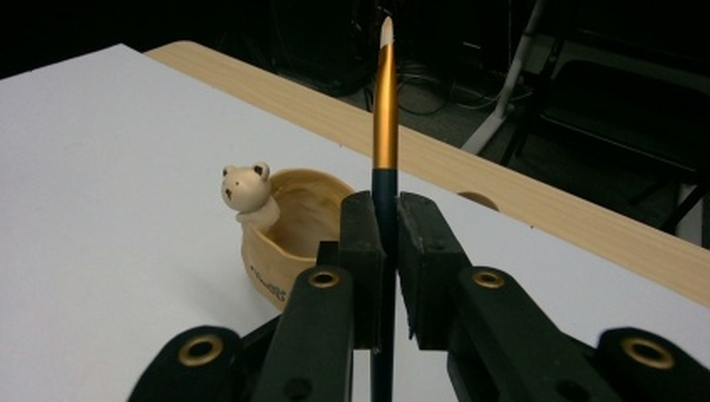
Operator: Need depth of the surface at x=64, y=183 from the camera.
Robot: about 327 mm
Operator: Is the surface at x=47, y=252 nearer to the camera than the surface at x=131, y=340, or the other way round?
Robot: the surface at x=131, y=340
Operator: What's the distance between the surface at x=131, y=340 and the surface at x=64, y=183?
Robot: about 186 mm
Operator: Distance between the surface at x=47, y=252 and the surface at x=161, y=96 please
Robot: about 232 mm
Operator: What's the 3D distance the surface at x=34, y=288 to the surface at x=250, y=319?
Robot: about 155 mm
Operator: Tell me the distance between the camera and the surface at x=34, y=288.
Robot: about 252 mm
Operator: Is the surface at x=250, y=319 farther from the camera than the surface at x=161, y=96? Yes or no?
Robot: no
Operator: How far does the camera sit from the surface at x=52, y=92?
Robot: about 429 mm
